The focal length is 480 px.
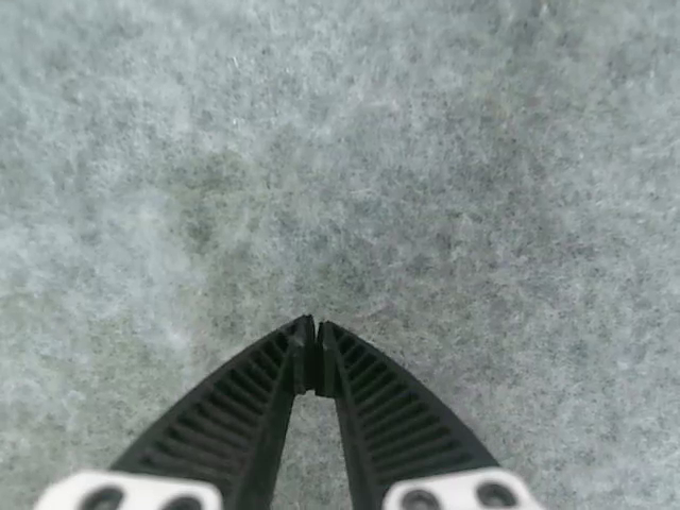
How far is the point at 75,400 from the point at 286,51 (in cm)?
10.6

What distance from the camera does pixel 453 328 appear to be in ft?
0.45

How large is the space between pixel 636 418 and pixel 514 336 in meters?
0.05

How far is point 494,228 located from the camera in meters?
0.14

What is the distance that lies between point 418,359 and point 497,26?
9.3 centimetres

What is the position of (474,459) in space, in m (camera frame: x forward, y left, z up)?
(0.083, -0.024, -0.036)

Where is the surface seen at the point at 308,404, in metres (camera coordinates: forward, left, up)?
(0.135, 0.007, -0.043)

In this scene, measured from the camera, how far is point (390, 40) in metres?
0.12

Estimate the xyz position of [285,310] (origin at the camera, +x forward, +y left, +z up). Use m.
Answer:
(0.131, 0.013, -0.016)

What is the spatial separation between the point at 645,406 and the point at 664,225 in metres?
0.06

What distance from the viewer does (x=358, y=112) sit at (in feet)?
0.41

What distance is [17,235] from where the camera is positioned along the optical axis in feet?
0.40

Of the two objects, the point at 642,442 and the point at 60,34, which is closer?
the point at 60,34

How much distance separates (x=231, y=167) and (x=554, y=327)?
0.10 meters

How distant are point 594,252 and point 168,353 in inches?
4.82

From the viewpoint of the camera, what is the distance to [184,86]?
4.76 inches

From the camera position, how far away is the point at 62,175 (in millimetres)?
120

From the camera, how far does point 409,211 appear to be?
0.13 metres

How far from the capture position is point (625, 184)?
0.453ft
